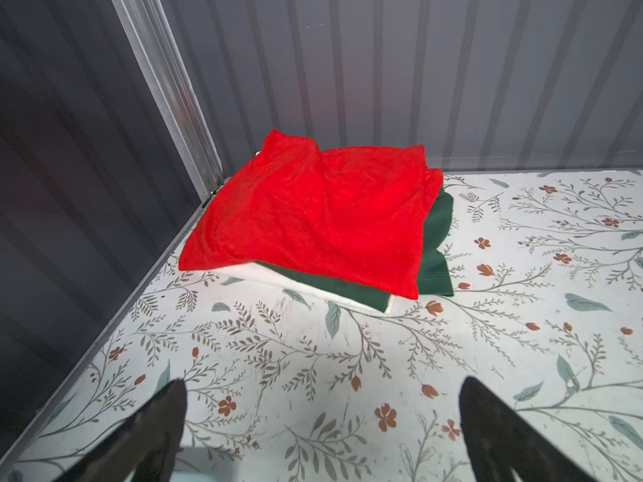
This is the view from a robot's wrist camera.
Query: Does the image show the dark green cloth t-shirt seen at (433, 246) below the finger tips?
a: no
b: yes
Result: a: no
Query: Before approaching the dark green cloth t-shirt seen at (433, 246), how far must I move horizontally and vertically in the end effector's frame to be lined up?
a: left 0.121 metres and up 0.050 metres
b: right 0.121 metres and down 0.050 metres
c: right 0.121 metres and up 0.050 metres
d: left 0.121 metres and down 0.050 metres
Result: b: right 0.121 metres and down 0.050 metres
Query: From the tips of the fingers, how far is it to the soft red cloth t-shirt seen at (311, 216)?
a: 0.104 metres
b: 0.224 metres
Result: b: 0.224 metres
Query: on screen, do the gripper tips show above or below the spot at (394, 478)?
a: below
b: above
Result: b: above
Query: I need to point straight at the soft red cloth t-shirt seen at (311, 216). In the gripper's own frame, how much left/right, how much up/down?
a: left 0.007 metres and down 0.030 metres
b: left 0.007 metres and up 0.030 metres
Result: a: left 0.007 metres and down 0.030 metres
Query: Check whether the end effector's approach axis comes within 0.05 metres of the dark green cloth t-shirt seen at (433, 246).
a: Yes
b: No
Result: b: No
